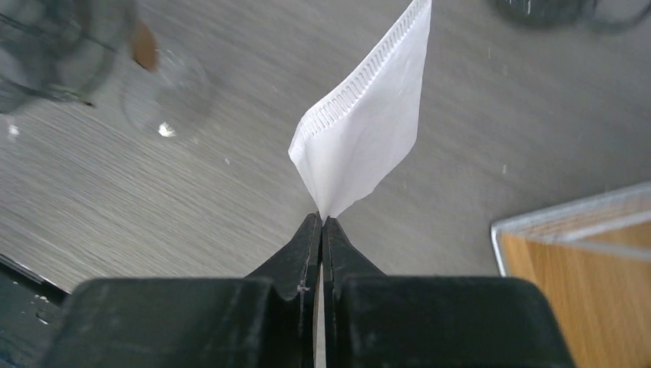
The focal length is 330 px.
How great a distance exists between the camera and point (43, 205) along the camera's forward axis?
0.30 m

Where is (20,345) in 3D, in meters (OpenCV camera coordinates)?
(-0.268, 0.140, 0.288)

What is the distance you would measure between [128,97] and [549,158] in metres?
0.39

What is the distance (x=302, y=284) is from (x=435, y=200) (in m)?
0.25

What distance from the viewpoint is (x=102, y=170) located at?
0.30 metres

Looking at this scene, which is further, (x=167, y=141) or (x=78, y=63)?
(x=167, y=141)

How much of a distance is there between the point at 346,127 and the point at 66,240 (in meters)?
0.31

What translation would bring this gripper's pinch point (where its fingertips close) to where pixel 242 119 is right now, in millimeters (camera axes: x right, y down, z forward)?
(-74, -76, 152)

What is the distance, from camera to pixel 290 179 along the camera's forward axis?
11.77 inches

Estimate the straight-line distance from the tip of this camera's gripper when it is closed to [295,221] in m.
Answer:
0.15

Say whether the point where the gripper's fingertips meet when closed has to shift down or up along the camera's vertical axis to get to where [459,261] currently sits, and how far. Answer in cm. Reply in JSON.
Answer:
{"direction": "down", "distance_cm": 5.1}

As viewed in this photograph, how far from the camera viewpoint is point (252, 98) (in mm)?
302

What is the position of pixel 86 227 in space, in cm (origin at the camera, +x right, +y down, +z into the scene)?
(-21.7, 3.8, 29.6)

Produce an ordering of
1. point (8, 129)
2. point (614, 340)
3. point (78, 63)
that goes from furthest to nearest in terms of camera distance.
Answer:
point (8, 129)
point (614, 340)
point (78, 63)

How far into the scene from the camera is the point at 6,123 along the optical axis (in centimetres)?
30.1

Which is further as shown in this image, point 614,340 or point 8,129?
point 8,129

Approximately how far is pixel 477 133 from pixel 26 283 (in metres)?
0.43

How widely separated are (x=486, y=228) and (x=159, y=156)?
0.992 ft

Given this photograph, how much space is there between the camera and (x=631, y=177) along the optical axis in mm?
299

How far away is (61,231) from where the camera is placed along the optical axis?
296 mm

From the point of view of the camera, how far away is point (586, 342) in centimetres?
27.9

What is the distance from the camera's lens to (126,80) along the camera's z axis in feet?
0.99

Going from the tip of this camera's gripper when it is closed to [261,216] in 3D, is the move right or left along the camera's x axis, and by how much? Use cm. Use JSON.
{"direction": "left", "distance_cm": 5.6}

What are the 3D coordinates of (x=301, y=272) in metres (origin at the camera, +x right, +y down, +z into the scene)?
(-0.006, 0.022, 0.082)

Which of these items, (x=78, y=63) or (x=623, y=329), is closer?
(x=78, y=63)

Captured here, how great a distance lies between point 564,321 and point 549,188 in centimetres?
11.5

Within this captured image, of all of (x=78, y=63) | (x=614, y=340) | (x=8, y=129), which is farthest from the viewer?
(x=8, y=129)
